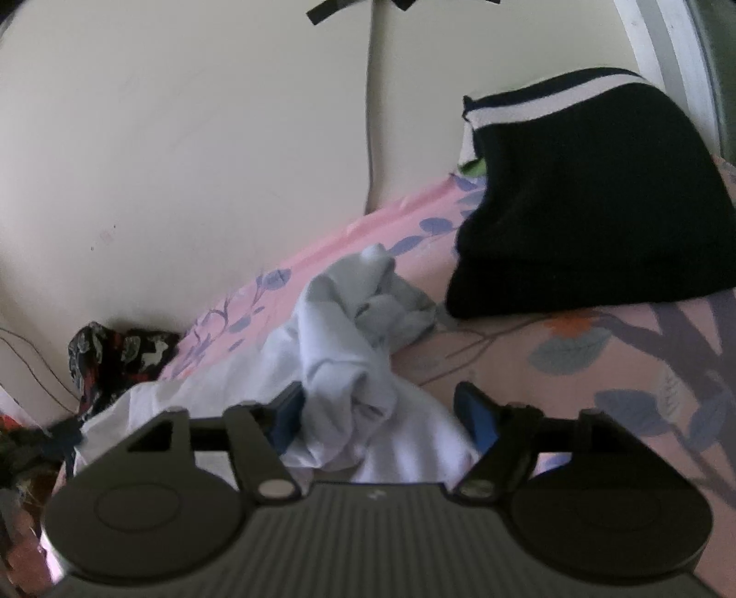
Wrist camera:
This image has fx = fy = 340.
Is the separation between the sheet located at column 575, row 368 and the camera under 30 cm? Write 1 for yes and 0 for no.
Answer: 1
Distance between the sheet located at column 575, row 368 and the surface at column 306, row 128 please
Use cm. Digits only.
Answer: 33.3
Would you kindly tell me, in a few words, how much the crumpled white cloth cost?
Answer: Sorry, the photo can't show that.
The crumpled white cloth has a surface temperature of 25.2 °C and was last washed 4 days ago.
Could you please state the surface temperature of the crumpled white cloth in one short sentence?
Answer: The surface temperature of the crumpled white cloth is 25.2 °C.
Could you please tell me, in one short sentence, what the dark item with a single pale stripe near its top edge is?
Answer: It appears to be a black piece of fabric, possibly a knitted hat.
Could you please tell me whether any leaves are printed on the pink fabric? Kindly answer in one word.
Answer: Yes
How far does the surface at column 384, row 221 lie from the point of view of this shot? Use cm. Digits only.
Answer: 37.6
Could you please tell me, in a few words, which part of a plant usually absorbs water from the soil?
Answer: The roots.
